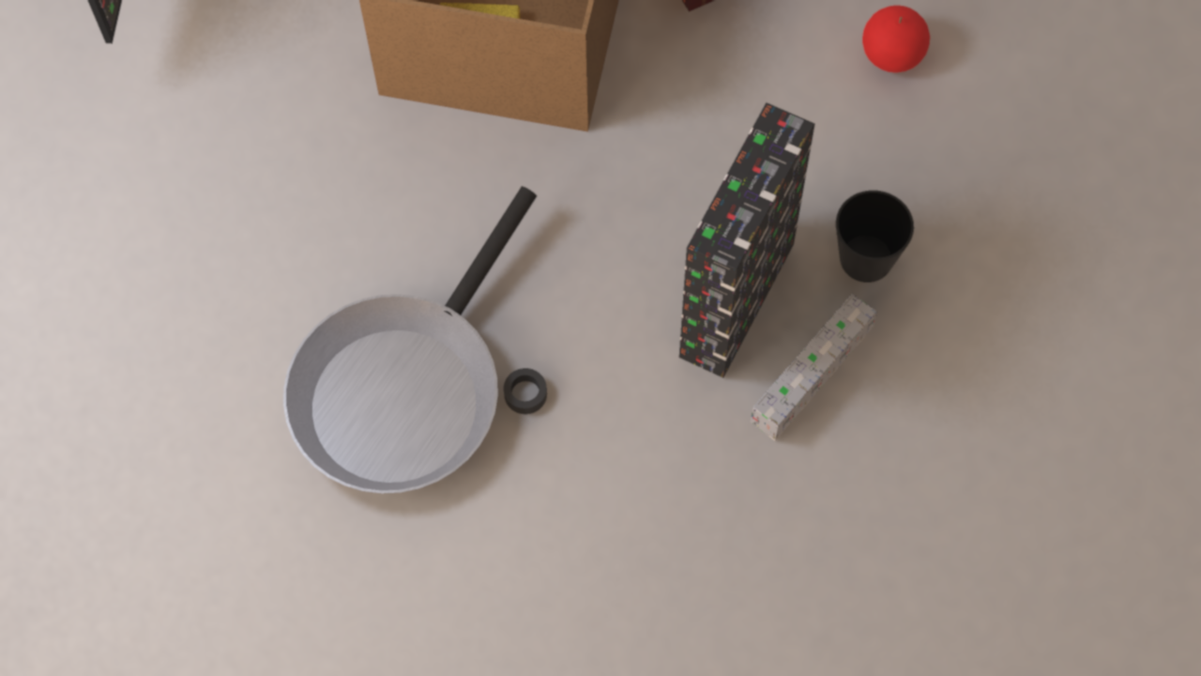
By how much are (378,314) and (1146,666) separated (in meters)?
0.935

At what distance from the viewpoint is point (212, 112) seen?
2531 millimetres

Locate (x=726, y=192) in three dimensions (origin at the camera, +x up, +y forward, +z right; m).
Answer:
(0.151, 2.157, 0.130)

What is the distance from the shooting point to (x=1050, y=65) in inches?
100.35

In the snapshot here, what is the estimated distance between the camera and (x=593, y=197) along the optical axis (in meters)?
2.481

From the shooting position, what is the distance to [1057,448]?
235.0 centimetres

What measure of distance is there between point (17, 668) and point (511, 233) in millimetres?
725

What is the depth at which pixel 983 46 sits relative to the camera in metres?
2.560

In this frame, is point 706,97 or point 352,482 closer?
point 352,482

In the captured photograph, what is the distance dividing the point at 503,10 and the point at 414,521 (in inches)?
25.54

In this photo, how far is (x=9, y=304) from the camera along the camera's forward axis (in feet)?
7.973

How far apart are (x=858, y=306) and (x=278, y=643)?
0.748m

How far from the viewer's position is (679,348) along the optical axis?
2.373m

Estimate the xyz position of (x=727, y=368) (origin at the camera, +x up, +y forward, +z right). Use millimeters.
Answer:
(-35, 2382, 145)

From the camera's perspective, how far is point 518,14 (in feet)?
8.347

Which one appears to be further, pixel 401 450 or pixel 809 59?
pixel 809 59

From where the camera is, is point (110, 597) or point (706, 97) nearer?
point (110, 597)
